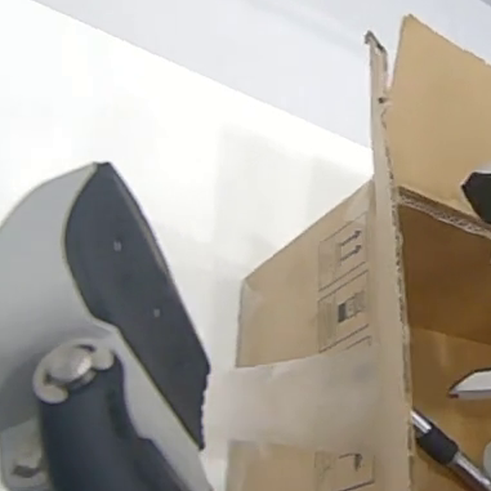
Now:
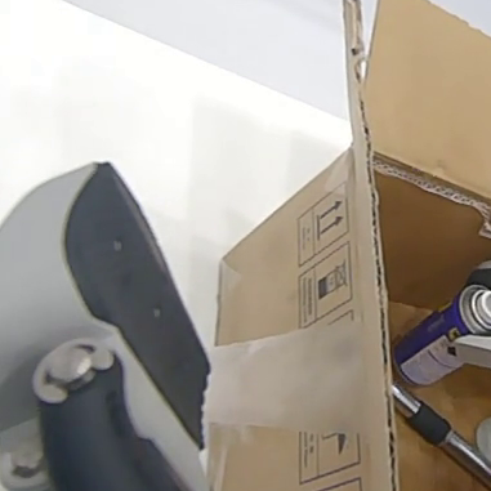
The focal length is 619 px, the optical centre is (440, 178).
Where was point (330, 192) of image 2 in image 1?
[350, 221]
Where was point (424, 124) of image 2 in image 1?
[441, 157]
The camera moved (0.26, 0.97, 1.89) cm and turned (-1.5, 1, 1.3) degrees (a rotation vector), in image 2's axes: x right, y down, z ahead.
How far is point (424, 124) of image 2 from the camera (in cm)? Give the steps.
Same point in image 1: (441, 157)
Lens distortion: small
Corrected for the turn = (441, 157) rotated by (1.5, -1, -1.3) degrees = (430, 141)
Shift in y = 141 - 124 = 17 px
Pixels from centre = 141 - 178 = -37 px
Depth = (focal length × move down - pixels from centre × move ahead) / shift = (619 × 0.97 - (-37) × 1.89) / 17 = (600.43 - (-69.93)) / 17 = 670.36 / 17 = 39.4 cm
